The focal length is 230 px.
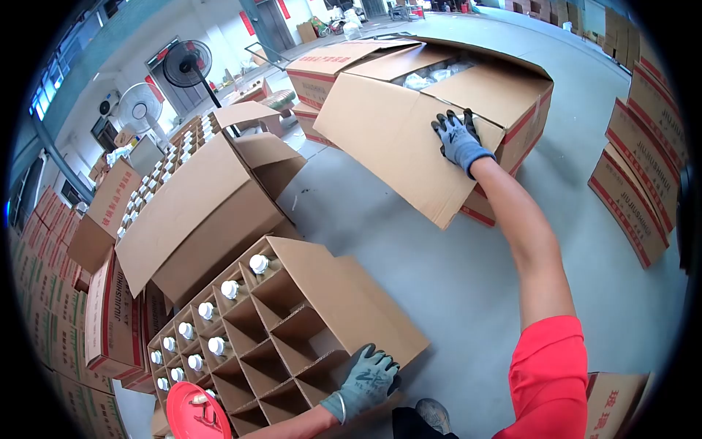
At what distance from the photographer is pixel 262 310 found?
0.47 metres

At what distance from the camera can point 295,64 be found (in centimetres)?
107.5

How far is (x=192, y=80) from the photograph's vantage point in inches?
49.37

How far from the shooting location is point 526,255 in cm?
19.6

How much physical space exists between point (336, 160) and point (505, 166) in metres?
0.96

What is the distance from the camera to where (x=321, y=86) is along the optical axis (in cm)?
95.2

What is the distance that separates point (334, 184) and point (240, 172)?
62.2 centimetres

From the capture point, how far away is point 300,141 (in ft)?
5.27

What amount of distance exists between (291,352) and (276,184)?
70.7 centimetres

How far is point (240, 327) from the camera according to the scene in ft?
1.58

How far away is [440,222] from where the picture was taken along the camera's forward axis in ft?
1.63

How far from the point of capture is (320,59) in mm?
970

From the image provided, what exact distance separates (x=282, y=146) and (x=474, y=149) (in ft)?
2.75

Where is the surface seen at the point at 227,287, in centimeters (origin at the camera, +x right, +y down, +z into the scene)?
(-32.4, 17.9, 50.2)

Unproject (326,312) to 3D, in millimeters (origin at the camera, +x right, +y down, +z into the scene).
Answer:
(-52, 191, 427)

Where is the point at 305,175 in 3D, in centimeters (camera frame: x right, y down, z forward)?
(-29.4, -27.0, 136.9)
